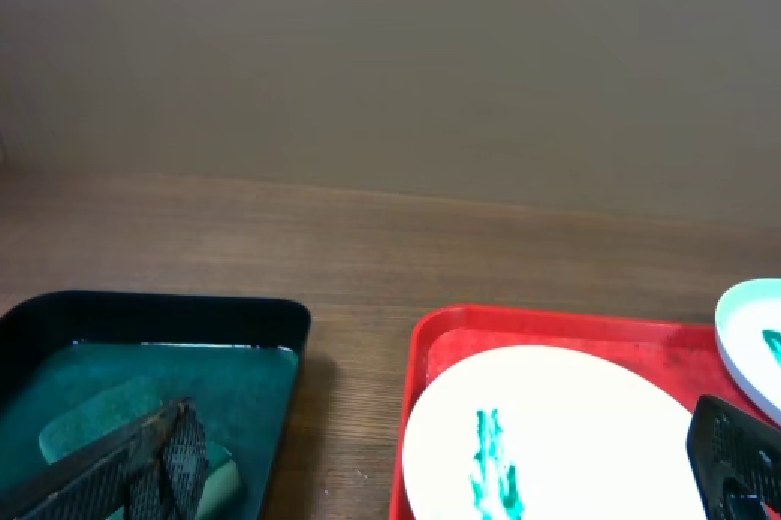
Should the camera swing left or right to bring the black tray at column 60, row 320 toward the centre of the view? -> left
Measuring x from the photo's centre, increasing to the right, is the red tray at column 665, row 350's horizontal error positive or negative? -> positive
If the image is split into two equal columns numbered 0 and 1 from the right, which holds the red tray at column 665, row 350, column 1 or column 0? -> column 0
